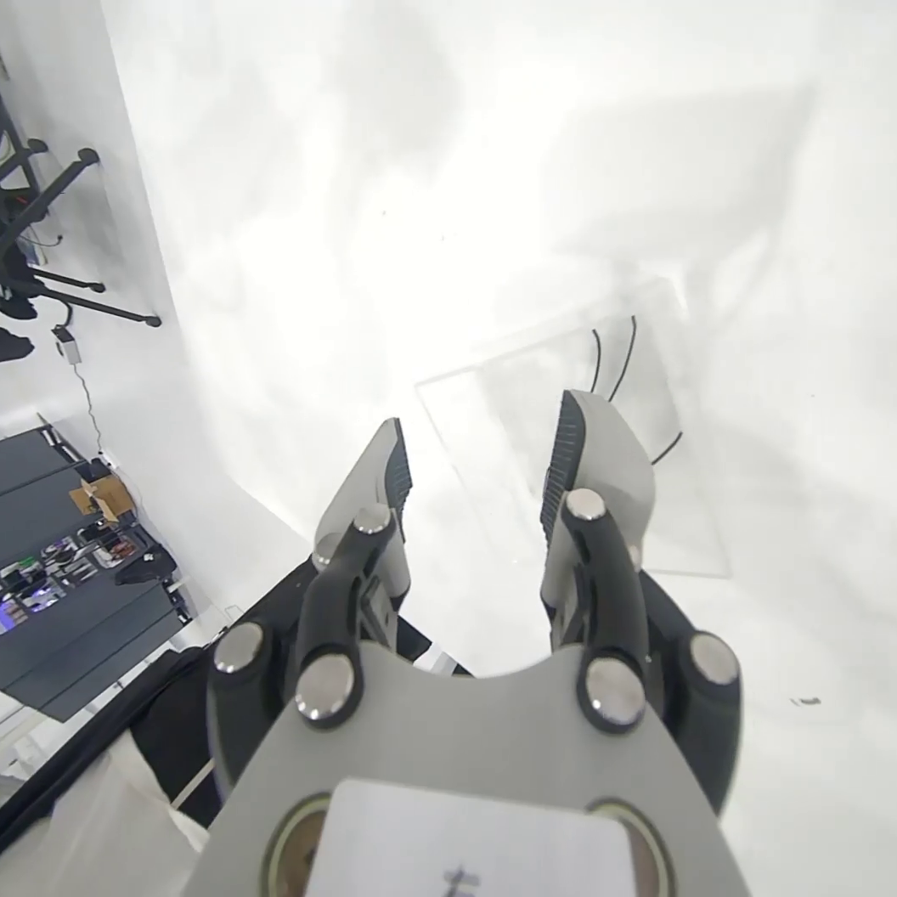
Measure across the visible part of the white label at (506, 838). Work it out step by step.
Actual size ≈ 3.8 cm
Endpoints: (321, 838), (627, 838)
Size in the image = 627 - 321 = 306 px
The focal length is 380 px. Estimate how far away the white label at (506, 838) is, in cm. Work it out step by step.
Distance = focal length × actual size / size in the image = 380 × 3.8 / 306 = 4.7 cm
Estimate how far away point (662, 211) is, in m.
0.121
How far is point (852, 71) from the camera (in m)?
0.091
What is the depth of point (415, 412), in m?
0.219
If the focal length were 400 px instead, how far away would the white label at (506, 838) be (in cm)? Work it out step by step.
Distance = focal length × actual size / size in the image = 400 × 3.8 / 306 = 5.0 cm
